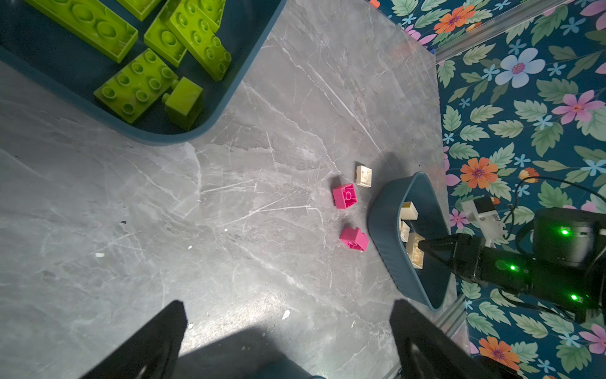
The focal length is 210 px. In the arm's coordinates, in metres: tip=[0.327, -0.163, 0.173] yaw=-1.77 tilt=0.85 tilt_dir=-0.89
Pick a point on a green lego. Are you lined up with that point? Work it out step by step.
Green lego: at (135, 87)
Going straight down, the gripper lands at: (199, 264)
Offset right in the picture ≈ -0.067 m
Offset up in the picture ≈ 0.151 m
Picture right, in the arm's axes = (cos(yaw), sin(yaw)) = (cos(-1.77), sin(-1.77)) = (-0.198, -0.980)
Picture up, in the arm's axes = (-sin(yaw), cos(yaw)) = (0.980, -0.198)
Move = offset right * picture right + offset up * picture up = -0.067 * (-0.198, -0.980) + 0.151 * (0.980, -0.198) = (0.161, 0.036) m
New position = tip + move = (0.327, -0.163) + (0.161, 0.036) = (0.488, -0.127) m
Distance to move = sqrt(0.161^2 + 0.036^2) = 0.165 m
Lined up (within 0.02 m)? 0.165 >= 0.02, so no
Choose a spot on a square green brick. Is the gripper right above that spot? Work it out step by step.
Square green brick: at (184, 101)
Going straight down, the gripper lands at: (199, 264)
Offset right in the picture ≈ -0.031 m
Offset up in the picture ≈ 0.140 m
Picture right, in the arm's axes = (cos(yaw), sin(yaw)) = (cos(-1.77), sin(-1.77)) = (-0.198, -0.980)
Picture up, in the arm's axes = (-sin(yaw), cos(yaw)) = (0.980, -0.198)
Move = offset right * picture right + offset up * picture up = -0.031 * (-0.198, -0.980) + 0.140 * (0.980, -0.198) = (0.143, 0.003) m
New position = tip + move = (0.327, -0.163) + (0.143, 0.003) = (0.470, -0.160) m
Distance to move = sqrt(0.143^2 + 0.003^2) = 0.143 m
Lined up (within 0.02 m)? 0.143 >= 0.02, so no
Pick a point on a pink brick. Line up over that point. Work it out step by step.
Pink brick: at (354, 238)
Going straight down, the gripper lands at: (199, 264)
Offset right in the picture ≈ 0.222 m
Offset up in the picture ≈ 0.017 m
Picture right, in the arm's axes = (cos(yaw), sin(yaw)) = (cos(-1.77), sin(-1.77)) = (-0.198, -0.980)
Picture up, in the arm's axes = (-sin(yaw), cos(yaw)) = (0.980, -0.198)
Move = offset right * picture right + offset up * picture up = 0.222 * (-0.198, -0.980) + 0.017 * (0.980, -0.198) = (-0.027, -0.221) m
New position = tip + move = (0.327, -0.163) + (-0.027, -0.221) = (0.300, -0.384) m
Distance to move = sqrt((-0.027)^2 + (-0.221)^2) = 0.223 m
Lined up already (within 0.02 m)? 0.223 >= 0.02, so no
